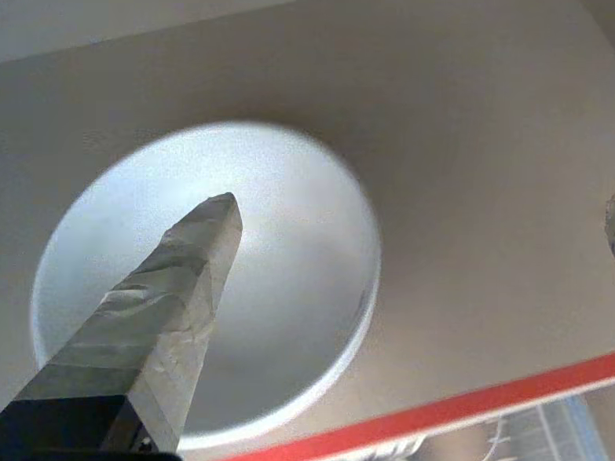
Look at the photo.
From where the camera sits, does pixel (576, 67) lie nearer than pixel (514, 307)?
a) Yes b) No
b)
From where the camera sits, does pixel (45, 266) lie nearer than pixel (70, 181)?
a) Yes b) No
a)
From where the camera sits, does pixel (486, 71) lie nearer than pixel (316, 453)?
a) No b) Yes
a)
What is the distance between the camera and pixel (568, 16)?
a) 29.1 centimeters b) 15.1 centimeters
a)
